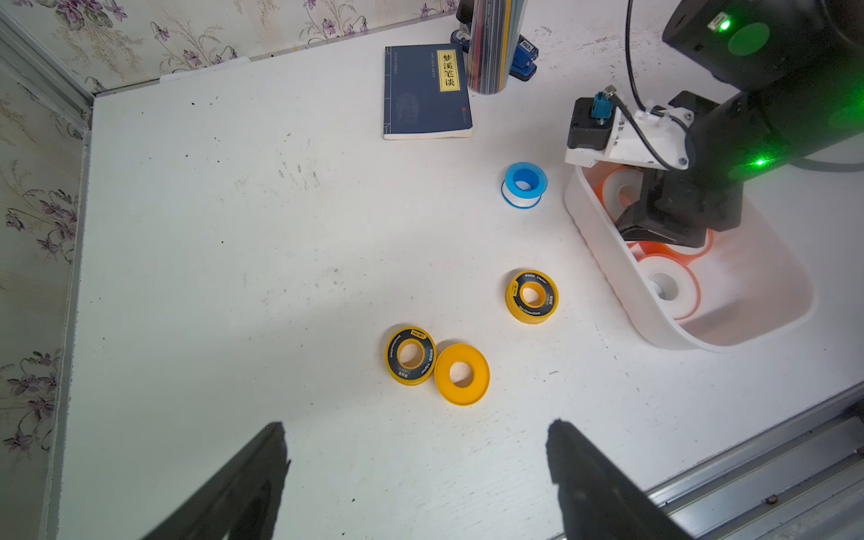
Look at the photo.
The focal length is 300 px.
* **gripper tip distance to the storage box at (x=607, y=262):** 32.5 centimetres
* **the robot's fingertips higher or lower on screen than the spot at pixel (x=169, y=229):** lower
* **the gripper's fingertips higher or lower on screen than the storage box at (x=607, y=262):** lower
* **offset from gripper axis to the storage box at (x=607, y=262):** 20.4 centimetres to the right; 6.3 centimetres down
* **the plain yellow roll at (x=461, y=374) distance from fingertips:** 23.5 centimetres
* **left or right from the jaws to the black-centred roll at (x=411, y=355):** left
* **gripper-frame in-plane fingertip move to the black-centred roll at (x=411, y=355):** 1.8 centimetres to the left; 13.8 centimetres down
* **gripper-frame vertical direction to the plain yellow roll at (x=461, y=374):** down
